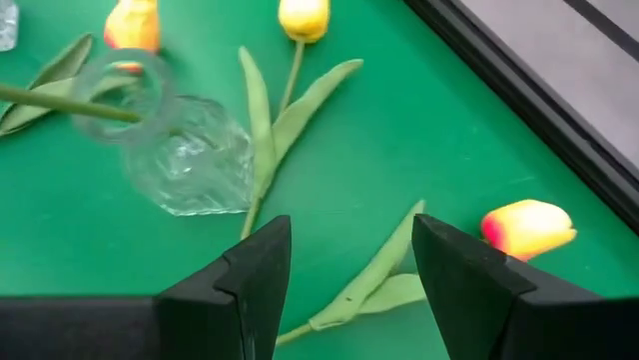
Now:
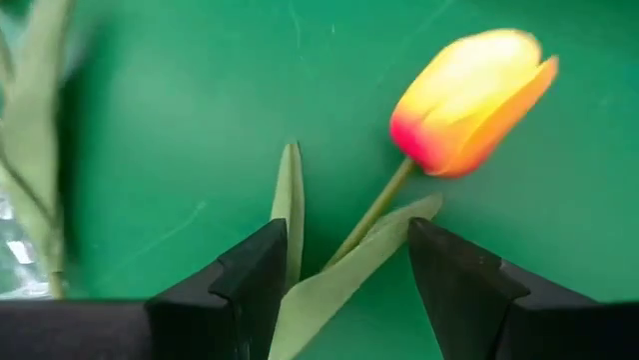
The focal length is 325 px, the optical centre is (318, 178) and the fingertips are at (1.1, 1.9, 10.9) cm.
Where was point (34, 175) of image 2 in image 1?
[280, 143]
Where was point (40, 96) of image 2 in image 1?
[310, 108]
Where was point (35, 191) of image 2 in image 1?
[275, 151]
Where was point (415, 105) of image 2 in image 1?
[500, 217]
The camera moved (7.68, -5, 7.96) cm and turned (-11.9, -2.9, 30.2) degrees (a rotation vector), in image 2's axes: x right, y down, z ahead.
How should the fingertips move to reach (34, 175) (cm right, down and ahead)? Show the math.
In image 1: (280, 143)
Lens distortion: small
With the camera's turn undone = (280, 143) rotated by (11.9, 2.9, -30.2) degrees = (264, 97)
Shift in x = 264 − 34 = 230 px
Pixels from centre = 264 − 318 = -54 px
Depth = (focal length × move right − pixels from centre × move ahead) ÷ shift = (325 × 7.68 − (-54) × 7.96) ÷ 230 = (2496 − (-429.84)) ÷ 230 = 2925.84 ÷ 230 = 12.7 cm
Right of the camera = (x − centre x) × depth ÷ focal length = (34 − 318) × 12.7 ÷ 325 = -11.1 cm
Down from the camera = (y − centre y) × depth ÷ focal length = (175 − 178) × 12.7 ÷ 325 = -0.1 cm
Offset = (right, down, depth) − fingertips = (-11.1, -0.1, 12.7) − (1.1, 1.9, 10.9) = (-12.2, -2.0, 1.8) cm
Is that point where the fingertips would close? no
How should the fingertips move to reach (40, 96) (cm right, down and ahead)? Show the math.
In image 1: (310, 108)
Lens distortion: small
With the camera's turn undone = (310, 108) rotated by (11.9, 2.9, -30.2) degrees = (271, 47)
Shift in x = 271 − 40 = 231 px
Pixels from centre = 271 − 318 = -47 px
Depth = (focal length × move right − pixels from centre × move ahead) ÷ shift = (325 × 7.68 − (-47) × 7.96) ÷ 231 = (2496 − (-374.12)) ÷ 231 = 2870.12 ÷ 231 = 12.4 cm
Right of the camera = (x − centre x) × depth ÷ focal length = (40 − 318) × 12.4 ÷ 325 = -10.6 cm
Down from the camera = (y − centre y) × depth ÷ focal length = (96 − 178) × 12.4 ÷ 325 = -3.1 cm
Offset = (right, down, depth) − fingertips = (-10.6, -3.1, 12.4) − (1.1, 1.9, 10.9) = (-11.7, -5.0, 1.5) cm
Is that point where the fingertips would close? no
